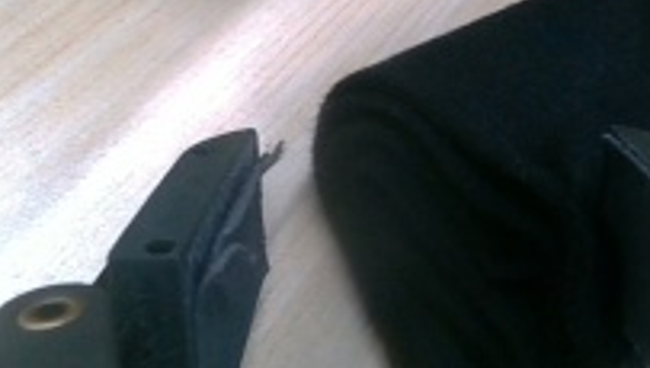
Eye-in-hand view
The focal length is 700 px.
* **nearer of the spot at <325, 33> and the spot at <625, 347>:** The spot at <625, 347>.
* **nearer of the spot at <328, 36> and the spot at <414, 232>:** The spot at <414, 232>.
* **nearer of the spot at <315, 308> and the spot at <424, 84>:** The spot at <424, 84>.
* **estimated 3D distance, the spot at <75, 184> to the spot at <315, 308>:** 4 centimetres.
